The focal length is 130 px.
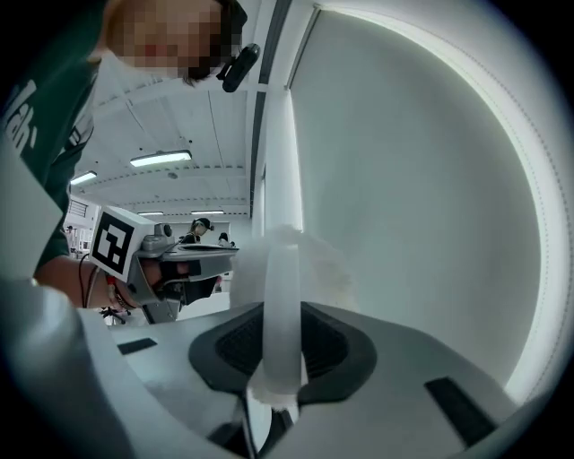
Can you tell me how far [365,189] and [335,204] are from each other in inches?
5.42

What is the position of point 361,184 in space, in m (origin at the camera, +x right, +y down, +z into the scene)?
(0.199, -0.126, 0.318)

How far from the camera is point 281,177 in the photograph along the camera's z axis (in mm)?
776

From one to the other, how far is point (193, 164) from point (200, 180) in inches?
25.31

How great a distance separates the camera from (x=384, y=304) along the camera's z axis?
0.804 ft

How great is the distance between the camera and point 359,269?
33.4 centimetres

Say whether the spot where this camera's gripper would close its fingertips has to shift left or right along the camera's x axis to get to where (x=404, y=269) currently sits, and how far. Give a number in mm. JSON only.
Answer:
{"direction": "right", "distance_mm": 235}

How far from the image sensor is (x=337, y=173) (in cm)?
41.9

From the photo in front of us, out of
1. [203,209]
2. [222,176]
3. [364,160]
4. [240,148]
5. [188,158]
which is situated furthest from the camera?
[203,209]

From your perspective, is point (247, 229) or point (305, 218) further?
point (247, 229)

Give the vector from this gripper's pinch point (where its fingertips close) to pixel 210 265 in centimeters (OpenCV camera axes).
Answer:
(-8.6, -1.2, 4.4)

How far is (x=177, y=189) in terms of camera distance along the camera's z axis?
118.12 inches

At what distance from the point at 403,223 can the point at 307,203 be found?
1.614 feet

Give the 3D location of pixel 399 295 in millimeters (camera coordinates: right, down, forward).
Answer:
(229, 128, 212)

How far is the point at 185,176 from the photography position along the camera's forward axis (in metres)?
2.32

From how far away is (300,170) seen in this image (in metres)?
0.75

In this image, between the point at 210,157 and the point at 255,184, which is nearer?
the point at 210,157

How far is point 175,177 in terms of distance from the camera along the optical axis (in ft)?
6.47

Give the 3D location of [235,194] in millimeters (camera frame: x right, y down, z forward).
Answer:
(-1505, -1126, 3790)

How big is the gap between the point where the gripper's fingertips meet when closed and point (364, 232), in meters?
0.30

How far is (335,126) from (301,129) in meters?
0.39

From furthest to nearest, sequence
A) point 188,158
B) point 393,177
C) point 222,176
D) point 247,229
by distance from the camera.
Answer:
point 247,229
point 222,176
point 188,158
point 393,177

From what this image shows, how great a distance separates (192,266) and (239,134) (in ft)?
7.47

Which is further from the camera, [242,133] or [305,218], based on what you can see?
[242,133]

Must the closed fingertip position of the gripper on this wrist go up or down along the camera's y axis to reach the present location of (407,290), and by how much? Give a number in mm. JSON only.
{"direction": "down", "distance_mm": 60}

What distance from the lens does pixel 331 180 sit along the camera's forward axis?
1.500 feet

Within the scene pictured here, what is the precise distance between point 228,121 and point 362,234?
7.041 feet
